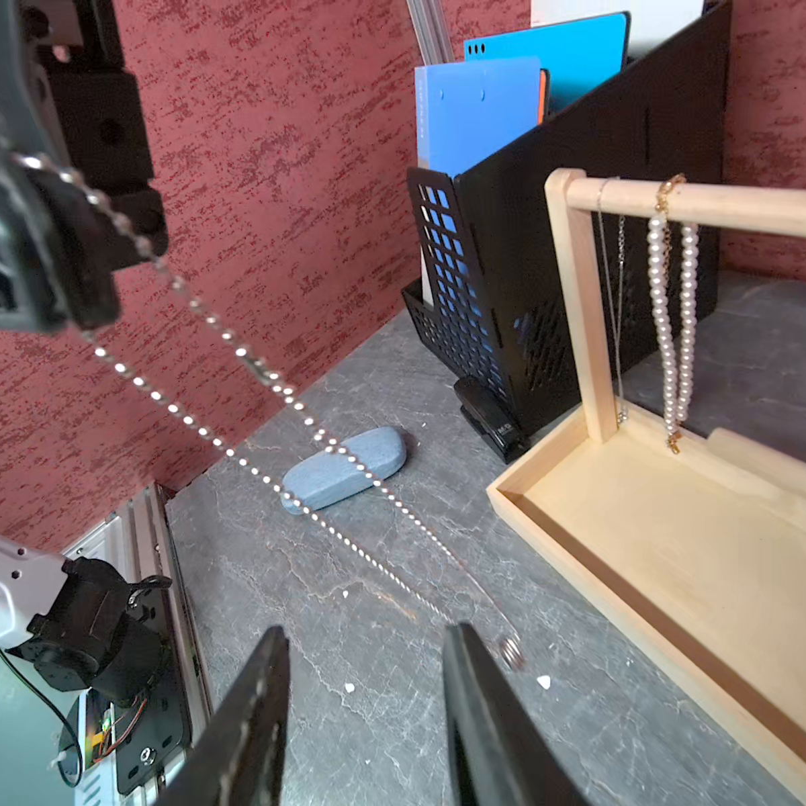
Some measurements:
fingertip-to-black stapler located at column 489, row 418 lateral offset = 0.128 meters right.
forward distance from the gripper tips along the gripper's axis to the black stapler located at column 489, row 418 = 0.354 meters.
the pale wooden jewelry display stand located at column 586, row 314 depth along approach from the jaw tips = 0.284 meters.
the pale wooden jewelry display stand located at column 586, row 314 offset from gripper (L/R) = 0.172 meters right.
